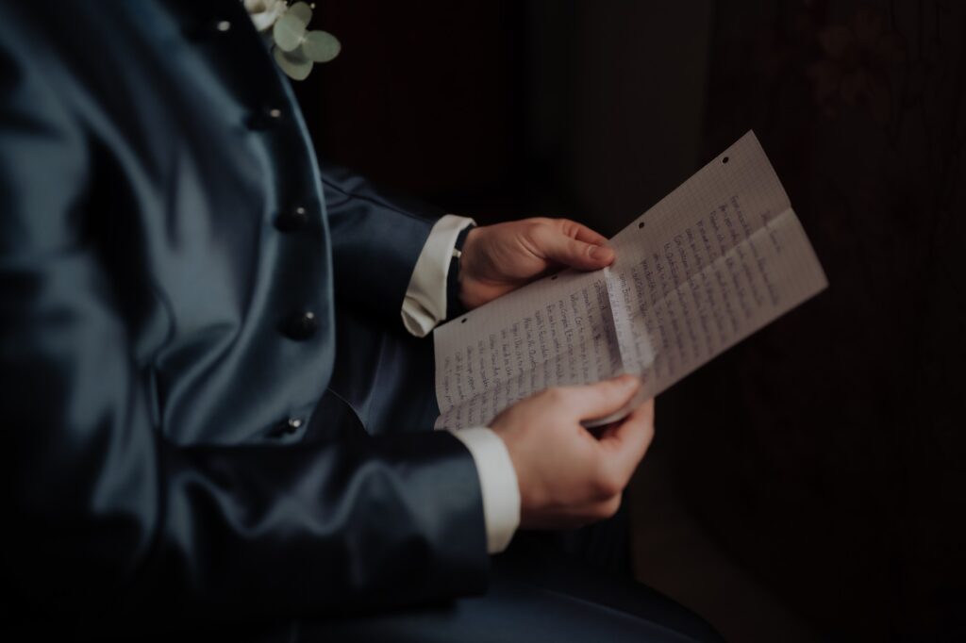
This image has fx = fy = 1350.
So how far away from us is the white shirt cuff at pixel (494, 485) in this picture?
82.9 centimetres

Is the separation between the wristwatch at pixel (455, 276) and the camera under 70 centimetres? Answer yes or no.
no

The handwritten note at pixel (640, 297) or the suit jacket sleeve at pixel (373, 239), farther from camera?
the suit jacket sleeve

What's the camera's distance to the point at (950, 401)?
110.7 centimetres

Which has the larger distance to the camera, the point at (629, 322) or the point at (877, 434)?
the point at (877, 434)

Is the camera more than 53 centimetres away from the point at (212, 305)? Answer yes or no.
yes

What's the length of the vector from the wristwatch at pixel (455, 276) to the suit jacket sleeve at pixel (373, 239)?
7.3 centimetres

